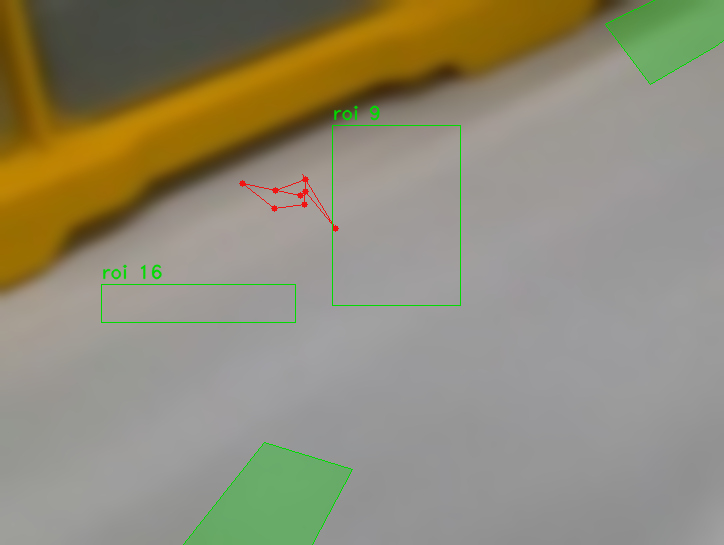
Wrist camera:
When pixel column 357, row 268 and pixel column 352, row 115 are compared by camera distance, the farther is pixel column 352, row 115.
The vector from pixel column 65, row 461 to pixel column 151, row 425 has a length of 0.018 m.
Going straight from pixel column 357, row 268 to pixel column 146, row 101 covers 0.066 m.
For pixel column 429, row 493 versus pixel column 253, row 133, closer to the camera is pixel column 429, row 493.
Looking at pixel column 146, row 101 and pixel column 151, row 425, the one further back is pixel column 146, row 101.
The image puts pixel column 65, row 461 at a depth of 0.184 m.
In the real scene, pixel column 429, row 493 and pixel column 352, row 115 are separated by 0.136 m, point to point.
